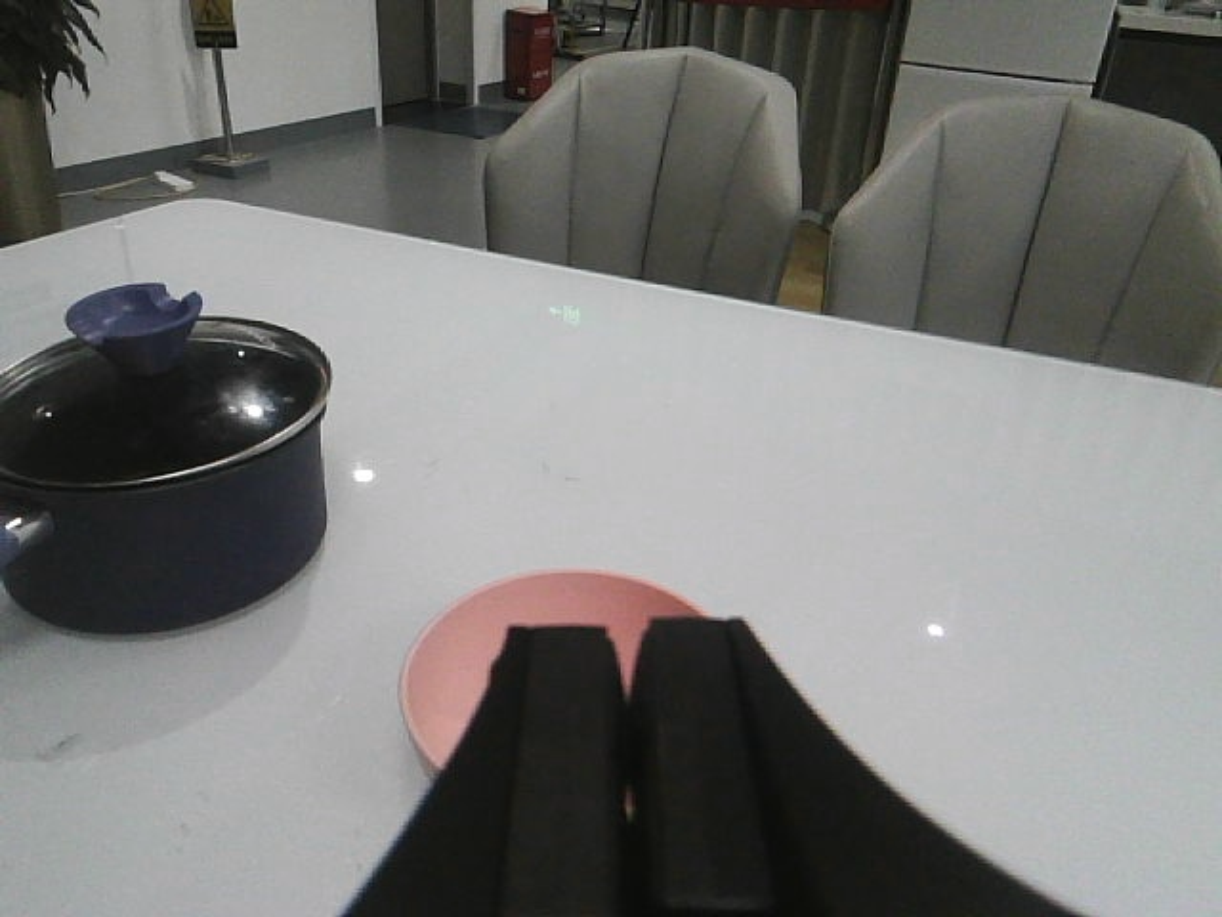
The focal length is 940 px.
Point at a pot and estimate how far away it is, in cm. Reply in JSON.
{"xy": [163, 497], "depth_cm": 42.3}
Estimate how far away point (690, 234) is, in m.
1.418
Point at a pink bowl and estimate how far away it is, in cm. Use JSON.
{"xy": [443, 682], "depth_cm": 38.3}
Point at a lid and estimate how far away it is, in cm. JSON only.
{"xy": [83, 421], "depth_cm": 47.1}
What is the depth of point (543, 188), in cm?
142.9
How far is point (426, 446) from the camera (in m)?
0.641
